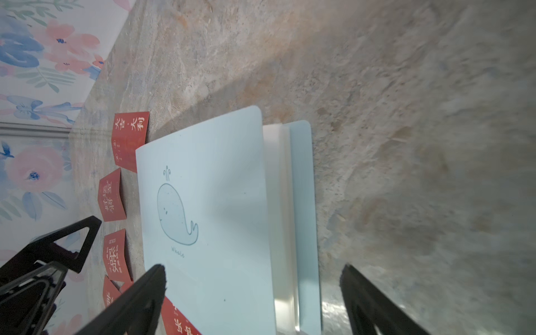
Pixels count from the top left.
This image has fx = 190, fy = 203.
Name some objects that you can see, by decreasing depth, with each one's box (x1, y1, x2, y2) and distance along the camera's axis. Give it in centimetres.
red paper card: [103, 275, 120, 308]; 41.6 cm
red paper card: [98, 168, 126, 222]; 38.4 cm
red paper card: [103, 229, 132, 283]; 37.9 cm
red paper card: [111, 112, 149, 173]; 31.6 cm
light blue notebook: [136, 106, 321, 335]; 13.1 cm

